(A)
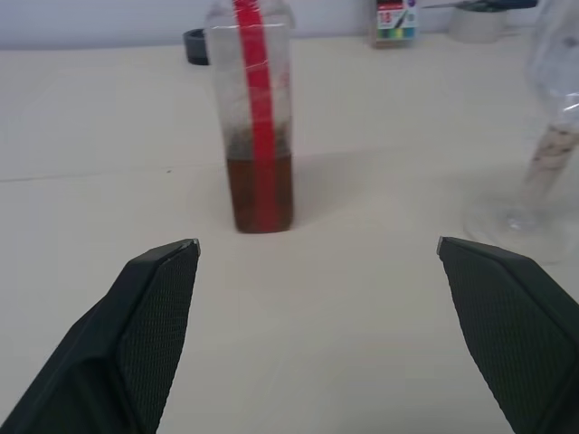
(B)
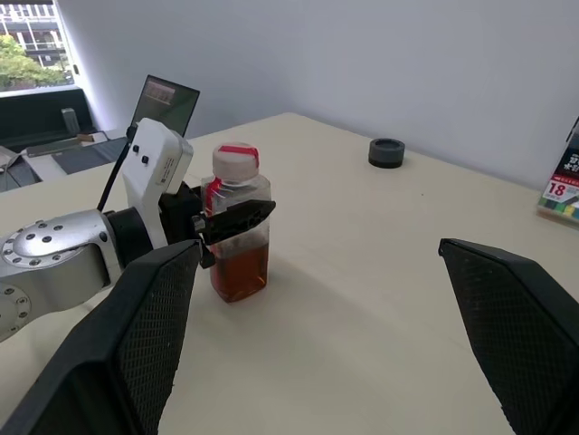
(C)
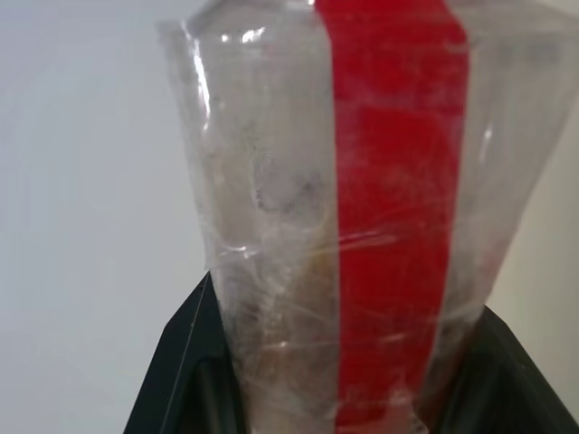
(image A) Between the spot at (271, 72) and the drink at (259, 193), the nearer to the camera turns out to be the spot at (271, 72).
